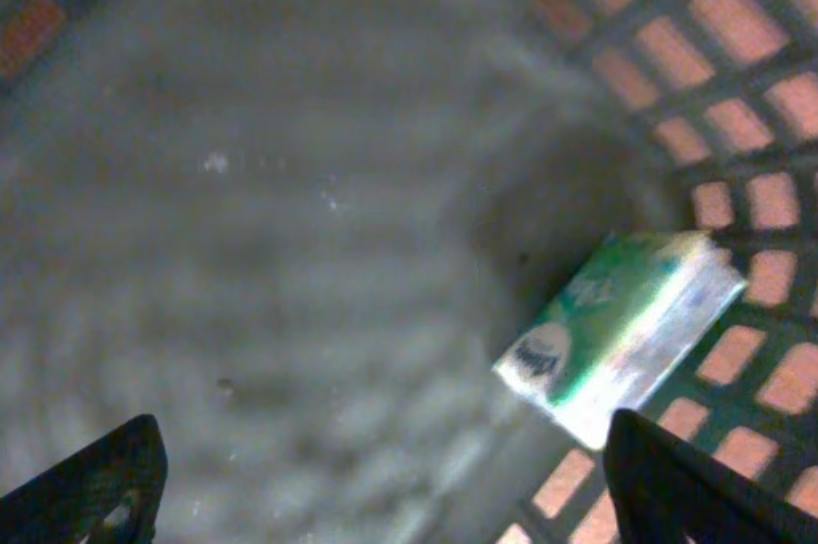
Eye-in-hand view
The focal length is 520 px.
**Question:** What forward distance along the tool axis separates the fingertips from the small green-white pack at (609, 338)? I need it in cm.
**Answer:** about 6.4 centimeters

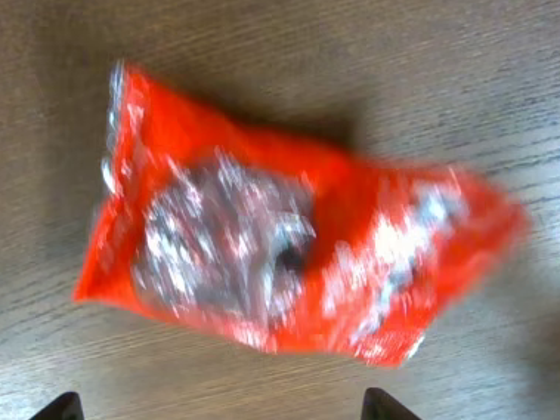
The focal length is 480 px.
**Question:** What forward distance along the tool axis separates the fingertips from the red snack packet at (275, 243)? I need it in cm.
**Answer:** about 10.8 centimeters

